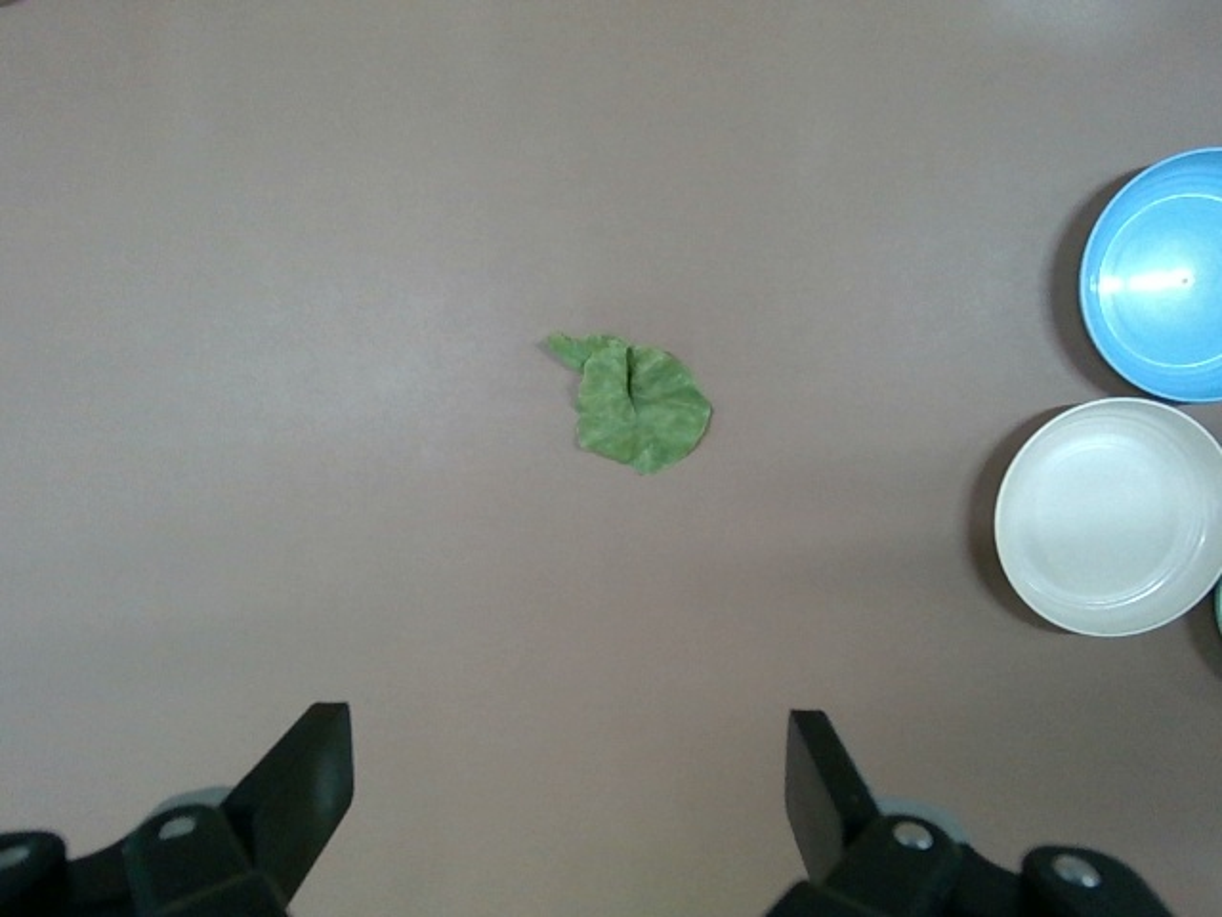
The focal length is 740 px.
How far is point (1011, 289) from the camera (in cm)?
61.3
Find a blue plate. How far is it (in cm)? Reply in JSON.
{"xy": [1152, 262], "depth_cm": 60.1}
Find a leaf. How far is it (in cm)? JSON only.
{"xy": [642, 409], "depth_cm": 62.3}
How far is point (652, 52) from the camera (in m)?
0.60
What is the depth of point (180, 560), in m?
0.65
